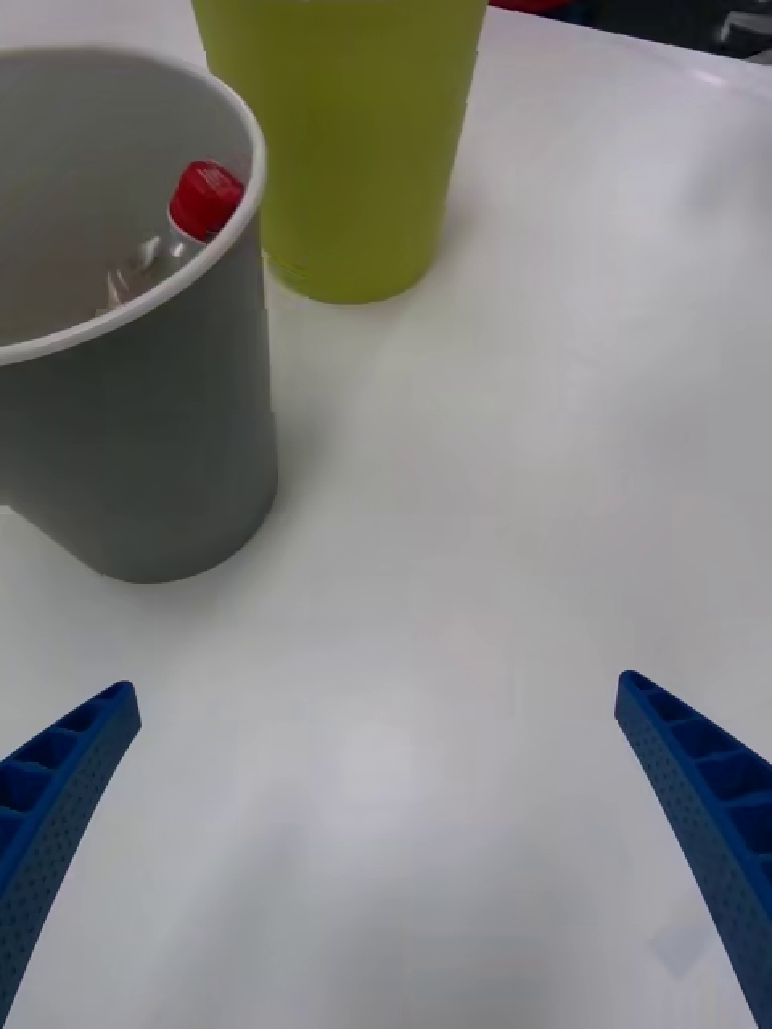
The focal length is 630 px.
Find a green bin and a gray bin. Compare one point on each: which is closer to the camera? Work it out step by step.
Green bin: pixel (361, 147), depth ≈ 40.8 cm
Gray bin: pixel (147, 404), depth ≈ 25.2 cm
Comparison: 25.2 < 40.8
Closer: gray bin
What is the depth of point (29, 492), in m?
0.28
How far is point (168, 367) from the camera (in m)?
0.24
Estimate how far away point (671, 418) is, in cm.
47.4
